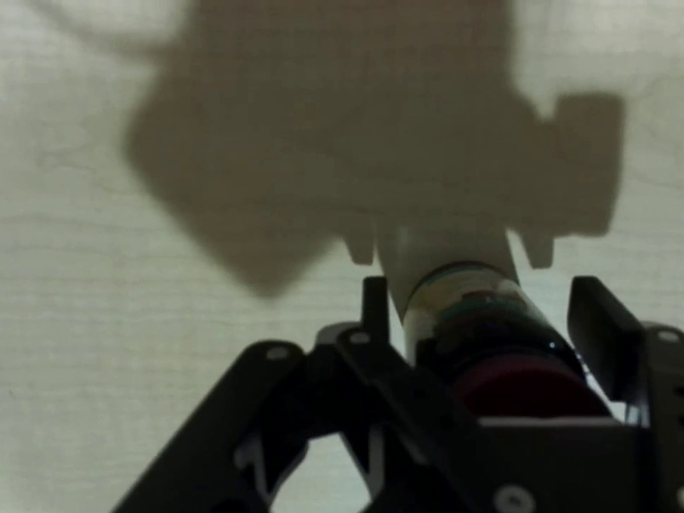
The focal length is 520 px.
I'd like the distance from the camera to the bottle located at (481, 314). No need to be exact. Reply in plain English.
The bottle located at (481, 314) lies at roughly 149 mm from the camera.
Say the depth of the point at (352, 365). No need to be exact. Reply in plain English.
The z-distance from the camera to the point at (352, 365) is 114 mm.
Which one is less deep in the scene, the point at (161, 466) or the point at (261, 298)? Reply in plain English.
Of the point at (161, 466) and the point at (261, 298), nearest the camera position is the point at (161, 466).
